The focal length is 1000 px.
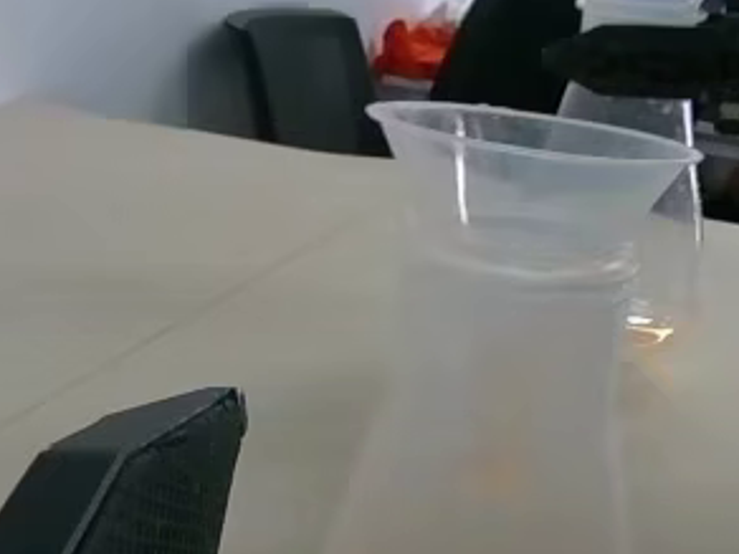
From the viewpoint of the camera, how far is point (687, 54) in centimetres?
35.0

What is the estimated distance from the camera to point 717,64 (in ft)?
1.14

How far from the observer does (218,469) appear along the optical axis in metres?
0.10

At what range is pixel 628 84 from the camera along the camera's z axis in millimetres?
362

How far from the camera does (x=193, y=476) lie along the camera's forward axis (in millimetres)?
88

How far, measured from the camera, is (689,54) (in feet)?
1.15

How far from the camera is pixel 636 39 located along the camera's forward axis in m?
0.35

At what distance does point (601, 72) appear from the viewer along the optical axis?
1.189 feet
